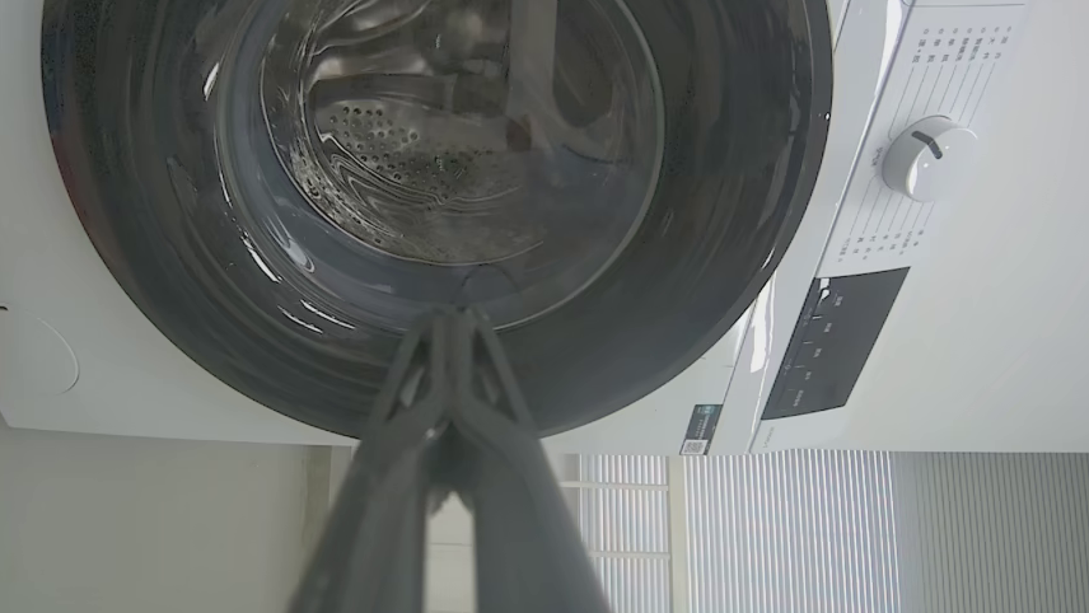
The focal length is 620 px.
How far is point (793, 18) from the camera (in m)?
0.350
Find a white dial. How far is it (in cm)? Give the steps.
Pixel: (922, 169)
Opposite edges: (909, 196), (951, 120)
Span in the image = √((951 − 909)² + (196 − 120)²) = 87 px
Physical span ≈ 5.8 cm
Depth = focal length × physical span / span in the image = 620 × 5.8 / 87 = 41.3 cm
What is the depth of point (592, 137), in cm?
44.6
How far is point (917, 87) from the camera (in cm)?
40.7
